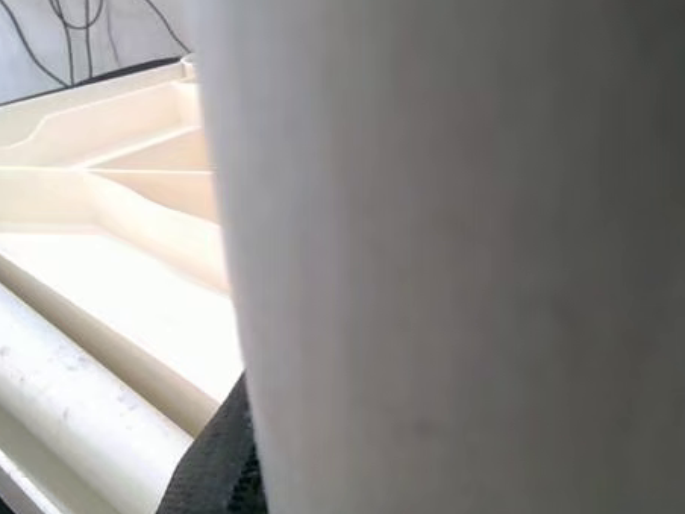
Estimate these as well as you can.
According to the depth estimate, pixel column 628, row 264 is 4.1 centimetres from the camera.
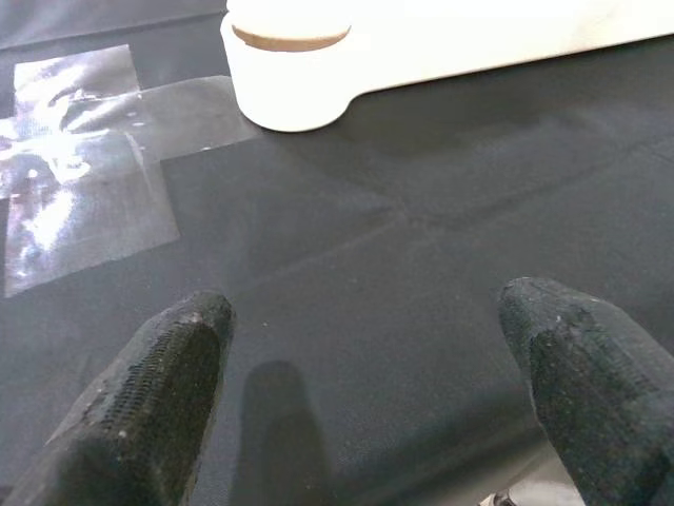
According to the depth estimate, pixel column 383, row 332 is 15.4 centimetres from the camera.
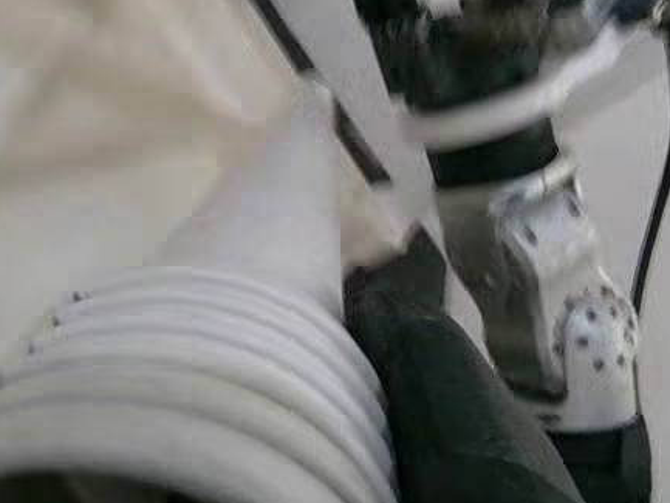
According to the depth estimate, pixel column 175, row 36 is 37.7 centimetres from the camera.
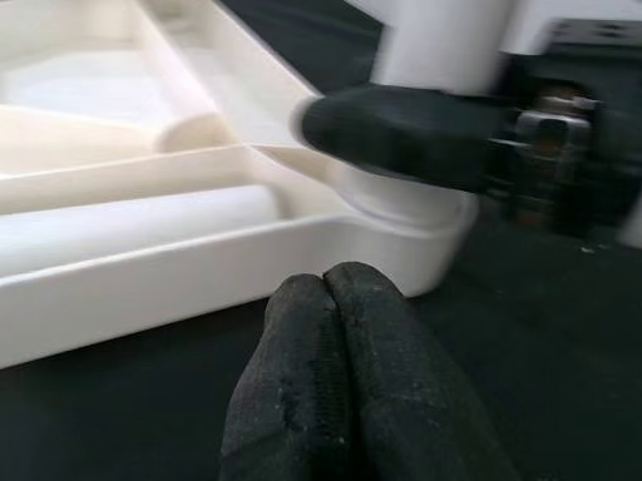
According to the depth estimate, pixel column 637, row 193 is 12.5 centimetres from the camera.
